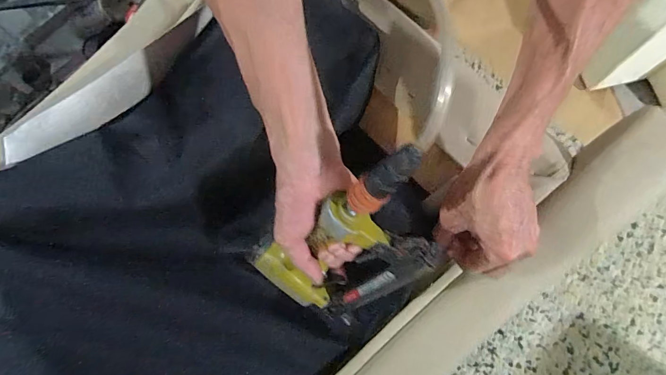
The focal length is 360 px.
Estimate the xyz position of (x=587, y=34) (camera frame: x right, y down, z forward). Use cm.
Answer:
(19.0, -11.5, 27.1)

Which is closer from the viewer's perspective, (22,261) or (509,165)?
(509,165)

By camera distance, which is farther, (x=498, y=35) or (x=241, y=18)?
(x=498, y=35)

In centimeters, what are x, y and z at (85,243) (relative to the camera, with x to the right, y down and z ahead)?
(-30.8, 7.0, 45.0)

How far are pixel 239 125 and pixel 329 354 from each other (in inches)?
12.32

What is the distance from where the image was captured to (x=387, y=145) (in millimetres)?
431

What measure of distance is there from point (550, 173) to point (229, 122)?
38.9cm

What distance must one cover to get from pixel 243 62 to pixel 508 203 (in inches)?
10.00

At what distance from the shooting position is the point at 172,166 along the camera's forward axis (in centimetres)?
48.1

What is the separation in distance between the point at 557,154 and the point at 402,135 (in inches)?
6.36

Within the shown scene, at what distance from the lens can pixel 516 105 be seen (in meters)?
0.293

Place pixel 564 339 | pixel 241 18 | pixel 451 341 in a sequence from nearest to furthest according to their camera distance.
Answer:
1. pixel 241 18
2. pixel 451 341
3. pixel 564 339

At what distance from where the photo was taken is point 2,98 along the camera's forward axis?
117.9 cm

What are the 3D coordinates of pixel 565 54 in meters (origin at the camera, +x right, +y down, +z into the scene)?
(0.175, -0.101, 0.273)

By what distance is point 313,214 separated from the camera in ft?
1.077

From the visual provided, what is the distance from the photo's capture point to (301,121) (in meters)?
0.313

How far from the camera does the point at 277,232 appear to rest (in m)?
0.340

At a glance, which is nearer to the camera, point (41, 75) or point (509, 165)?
point (509, 165)

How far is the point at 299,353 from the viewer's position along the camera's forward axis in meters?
0.442

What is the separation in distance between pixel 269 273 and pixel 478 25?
128.8 centimetres

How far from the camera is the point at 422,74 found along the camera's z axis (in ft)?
1.360

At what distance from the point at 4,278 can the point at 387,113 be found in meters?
0.490

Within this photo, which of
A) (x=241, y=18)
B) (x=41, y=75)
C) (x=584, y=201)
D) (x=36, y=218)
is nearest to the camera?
(x=241, y=18)
